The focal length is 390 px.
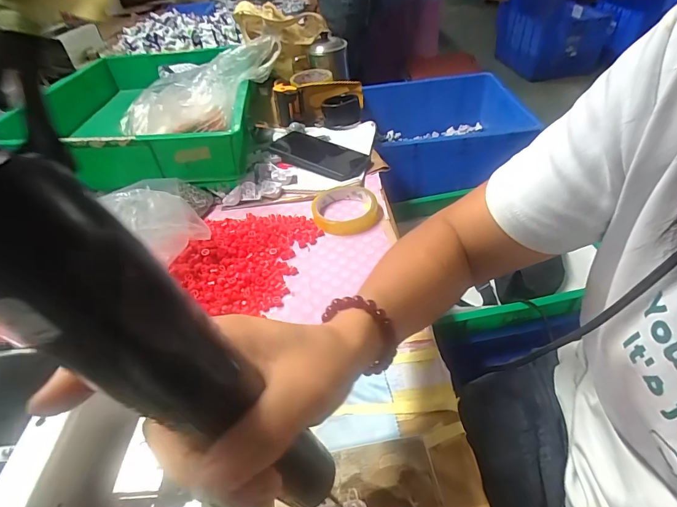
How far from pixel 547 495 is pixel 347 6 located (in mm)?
1735

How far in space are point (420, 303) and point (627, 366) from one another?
5.13 inches

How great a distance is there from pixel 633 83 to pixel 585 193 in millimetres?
65

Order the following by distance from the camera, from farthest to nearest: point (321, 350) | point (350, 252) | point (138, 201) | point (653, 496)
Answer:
point (350, 252)
point (138, 201)
point (653, 496)
point (321, 350)

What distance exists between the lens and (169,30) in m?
1.295

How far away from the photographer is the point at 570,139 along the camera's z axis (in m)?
0.239

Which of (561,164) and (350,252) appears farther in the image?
(350,252)

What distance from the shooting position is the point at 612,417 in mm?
292

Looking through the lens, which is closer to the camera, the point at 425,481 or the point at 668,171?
the point at 668,171

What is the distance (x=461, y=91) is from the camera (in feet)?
4.623

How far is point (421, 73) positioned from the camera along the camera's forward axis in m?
2.200

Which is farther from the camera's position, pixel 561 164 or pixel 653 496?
pixel 653 496

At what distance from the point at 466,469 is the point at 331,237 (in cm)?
30.7

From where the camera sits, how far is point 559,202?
10.02 inches

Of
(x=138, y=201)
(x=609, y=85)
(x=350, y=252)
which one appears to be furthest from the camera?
(x=350, y=252)

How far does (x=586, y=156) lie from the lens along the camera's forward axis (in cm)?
23.2

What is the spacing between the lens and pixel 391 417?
0.329m

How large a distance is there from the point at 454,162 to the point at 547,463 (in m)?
0.859

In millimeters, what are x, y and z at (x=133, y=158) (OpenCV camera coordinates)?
(-299, -139, 568)

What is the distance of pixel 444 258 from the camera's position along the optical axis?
0.305 metres

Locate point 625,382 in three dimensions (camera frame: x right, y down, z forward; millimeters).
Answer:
(181, 82, 240)

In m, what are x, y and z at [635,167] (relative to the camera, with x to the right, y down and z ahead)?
(0.162, -0.047, 0.208)

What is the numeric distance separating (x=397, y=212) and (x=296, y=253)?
20.44 inches
